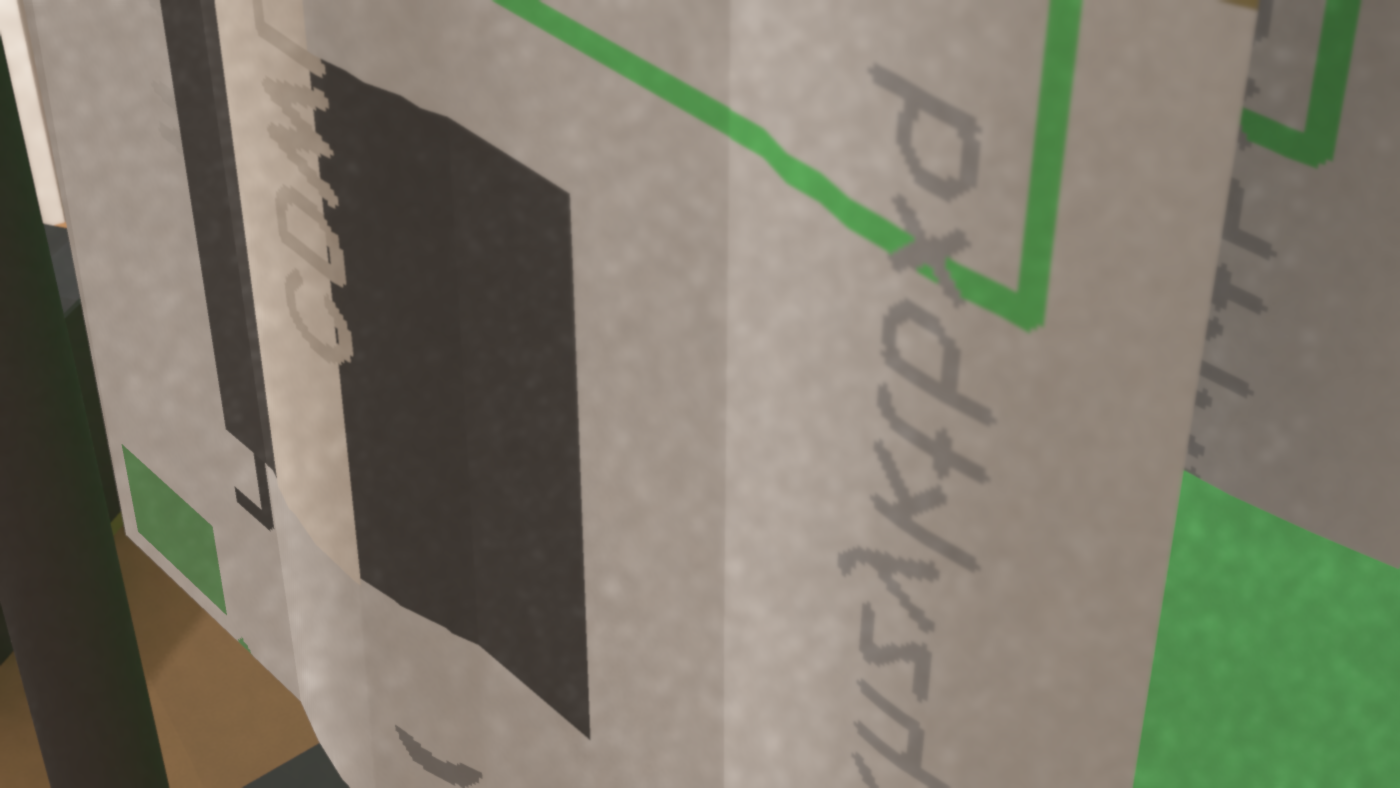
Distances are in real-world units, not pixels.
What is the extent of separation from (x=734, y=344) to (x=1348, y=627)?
232 millimetres

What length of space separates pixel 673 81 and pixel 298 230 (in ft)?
0.24

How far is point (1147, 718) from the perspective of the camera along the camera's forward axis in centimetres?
45.5

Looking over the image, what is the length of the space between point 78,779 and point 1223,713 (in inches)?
9.13

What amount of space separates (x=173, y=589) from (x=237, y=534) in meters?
0.32

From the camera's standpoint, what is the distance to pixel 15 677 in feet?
1.91

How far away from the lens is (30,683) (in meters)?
0.45

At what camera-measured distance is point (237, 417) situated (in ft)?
0.95

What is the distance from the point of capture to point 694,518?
0.697 feet

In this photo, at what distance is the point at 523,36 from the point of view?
0.20m

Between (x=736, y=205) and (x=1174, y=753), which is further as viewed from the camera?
(x=1174, y=753)

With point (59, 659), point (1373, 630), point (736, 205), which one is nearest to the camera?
point (736, 205)

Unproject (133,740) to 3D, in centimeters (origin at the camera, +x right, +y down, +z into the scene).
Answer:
(-11.7, 7.2, 46.8)

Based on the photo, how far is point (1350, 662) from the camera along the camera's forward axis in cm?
39.8

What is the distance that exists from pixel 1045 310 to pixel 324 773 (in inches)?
15.97

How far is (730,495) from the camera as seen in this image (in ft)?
0.67

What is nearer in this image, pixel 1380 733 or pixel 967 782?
pixel 967 782

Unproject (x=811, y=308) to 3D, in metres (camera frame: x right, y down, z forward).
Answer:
(0.009, -0.007, 0.182)

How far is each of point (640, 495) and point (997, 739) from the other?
0.05 metres

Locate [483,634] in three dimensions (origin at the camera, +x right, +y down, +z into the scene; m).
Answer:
(-0.025, 0.027, 0.258)

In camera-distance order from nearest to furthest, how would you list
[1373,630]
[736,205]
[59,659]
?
[736,205]
[1373,630]
[59,659]

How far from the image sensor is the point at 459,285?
22.9 cm

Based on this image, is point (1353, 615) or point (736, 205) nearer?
point (736, 205)
